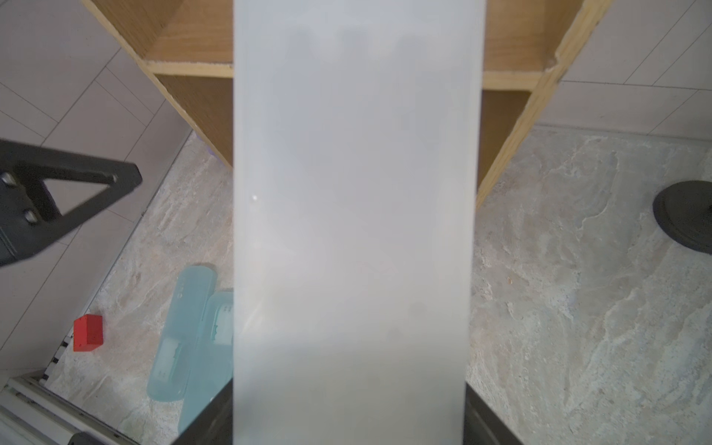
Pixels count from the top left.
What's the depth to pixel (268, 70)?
About 62 mm.
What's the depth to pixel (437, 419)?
About 65 mm.
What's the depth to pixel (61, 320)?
About 532 mm.
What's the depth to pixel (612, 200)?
About 423 mm.
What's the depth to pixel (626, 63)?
About 391 mm.
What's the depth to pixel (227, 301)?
About 478 mm.
